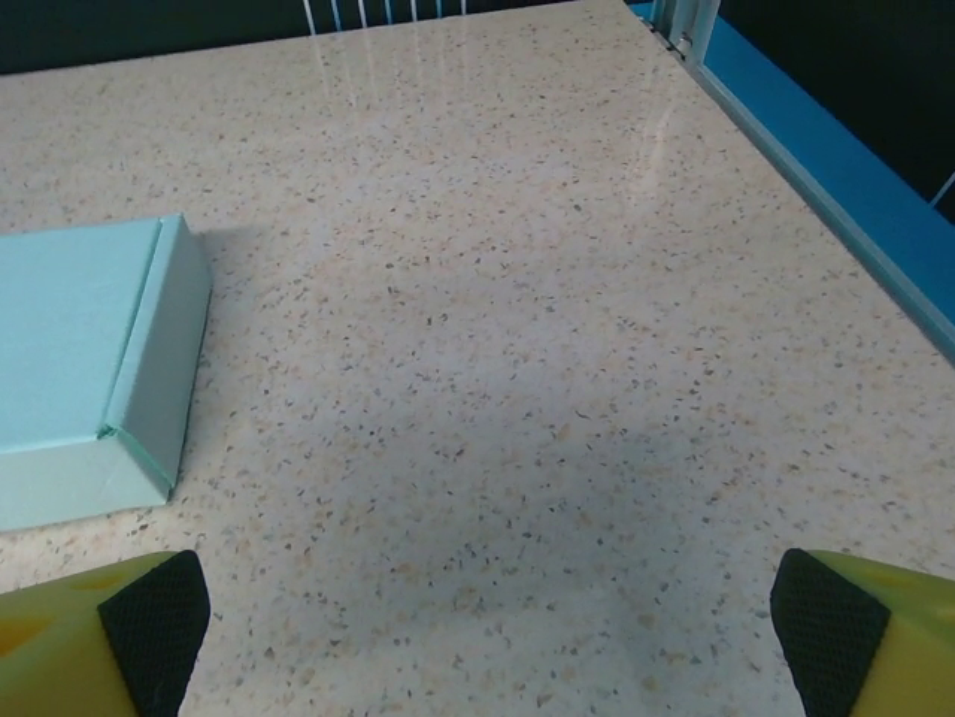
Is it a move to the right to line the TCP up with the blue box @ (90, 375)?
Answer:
No.
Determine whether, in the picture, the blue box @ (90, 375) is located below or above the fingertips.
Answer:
In the picture, the blue box @ (90, 375) is above the fingertips.
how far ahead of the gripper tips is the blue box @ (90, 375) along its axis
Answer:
96 millimetres along the approach axis.
